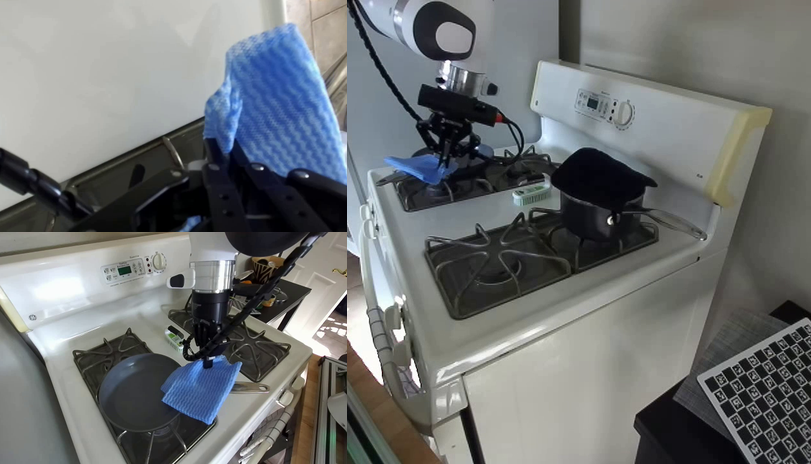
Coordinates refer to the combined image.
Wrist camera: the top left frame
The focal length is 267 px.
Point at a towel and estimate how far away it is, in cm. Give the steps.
Pixel: (279, 104)
Edge pixels: (216, 139), (330, 100)
Apparent size = √((330 - 216)² + (139 - 100)²) = 120 px
Real size ≈ 6.6 cm
Depth = focal length · real size / apparent size = 267 · 6.6 / 120 = 14.7 cm
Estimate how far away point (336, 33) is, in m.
1.458
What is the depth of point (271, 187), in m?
0.104
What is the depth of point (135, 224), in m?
0.092
